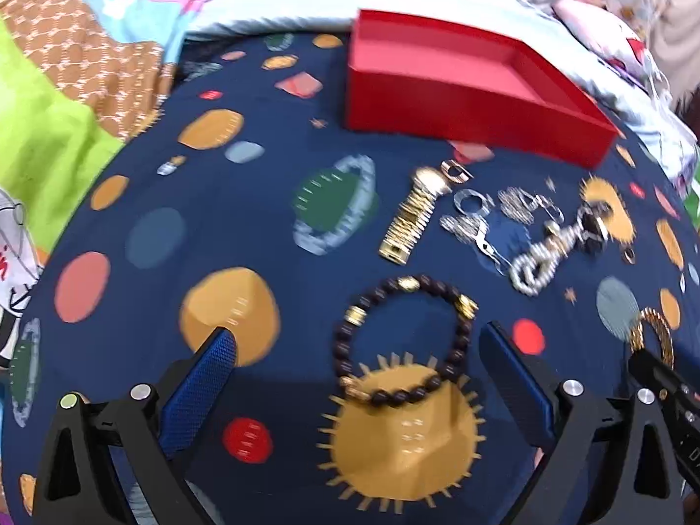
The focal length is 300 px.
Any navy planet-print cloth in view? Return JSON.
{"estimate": true}
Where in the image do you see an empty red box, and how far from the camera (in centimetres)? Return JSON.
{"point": [472, 91], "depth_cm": 17}
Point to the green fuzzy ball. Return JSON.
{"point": null}
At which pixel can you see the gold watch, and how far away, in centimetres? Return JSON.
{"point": [410, 219], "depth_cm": 16}
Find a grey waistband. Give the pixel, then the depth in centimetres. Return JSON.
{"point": null, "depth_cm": null}
